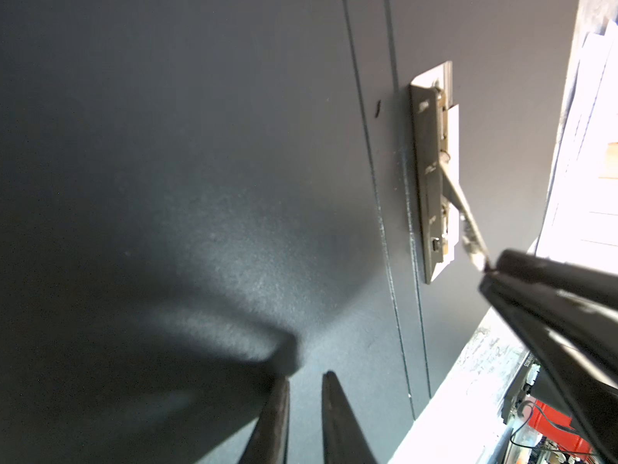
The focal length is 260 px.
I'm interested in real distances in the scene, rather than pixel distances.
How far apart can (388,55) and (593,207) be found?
0.771m

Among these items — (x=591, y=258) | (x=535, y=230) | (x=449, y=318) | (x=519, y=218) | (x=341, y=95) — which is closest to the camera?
(x=341, y=95)

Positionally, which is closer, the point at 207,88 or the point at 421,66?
the point at 207,88

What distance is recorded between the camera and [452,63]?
0.116m

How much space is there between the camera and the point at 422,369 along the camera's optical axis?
170 millimetres

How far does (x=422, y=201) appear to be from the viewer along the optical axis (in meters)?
0.121

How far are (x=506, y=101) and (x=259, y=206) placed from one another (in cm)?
17.2

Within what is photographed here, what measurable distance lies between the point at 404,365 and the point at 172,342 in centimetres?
13.5

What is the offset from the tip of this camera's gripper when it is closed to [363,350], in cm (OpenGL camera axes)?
(2.8, 0.1, -2.9)

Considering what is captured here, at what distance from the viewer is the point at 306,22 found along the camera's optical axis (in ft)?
0.230

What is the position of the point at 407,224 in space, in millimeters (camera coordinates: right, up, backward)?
(46, 3, -121)

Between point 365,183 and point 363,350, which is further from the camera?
point 363,350

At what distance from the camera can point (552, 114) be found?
8.76 inches

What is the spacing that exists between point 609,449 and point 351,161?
0.127 meters

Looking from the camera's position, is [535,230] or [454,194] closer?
[454,194]

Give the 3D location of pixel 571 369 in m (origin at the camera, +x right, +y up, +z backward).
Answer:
(0.098, -0.048, -0.097)

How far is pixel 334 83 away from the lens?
7.9 cm

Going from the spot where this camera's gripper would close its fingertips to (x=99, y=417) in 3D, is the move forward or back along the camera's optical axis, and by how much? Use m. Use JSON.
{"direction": "back", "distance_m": 0.035}

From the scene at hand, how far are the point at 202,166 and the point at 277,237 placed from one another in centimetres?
2.8

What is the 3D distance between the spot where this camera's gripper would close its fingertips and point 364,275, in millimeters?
47

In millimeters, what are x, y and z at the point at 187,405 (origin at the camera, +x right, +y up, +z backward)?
(-34, -46, -71)

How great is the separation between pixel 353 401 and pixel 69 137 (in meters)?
0.139

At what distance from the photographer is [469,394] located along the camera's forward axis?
26.9cm

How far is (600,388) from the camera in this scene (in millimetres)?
94

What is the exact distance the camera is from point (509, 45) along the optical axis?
0.146 m

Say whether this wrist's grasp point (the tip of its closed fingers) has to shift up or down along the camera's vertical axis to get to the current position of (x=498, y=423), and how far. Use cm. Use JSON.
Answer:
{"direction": "down", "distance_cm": 23.9}

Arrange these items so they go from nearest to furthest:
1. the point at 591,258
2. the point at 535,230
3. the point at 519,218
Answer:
the point at 519,218 < the point at 535,230 < the point at 591,258
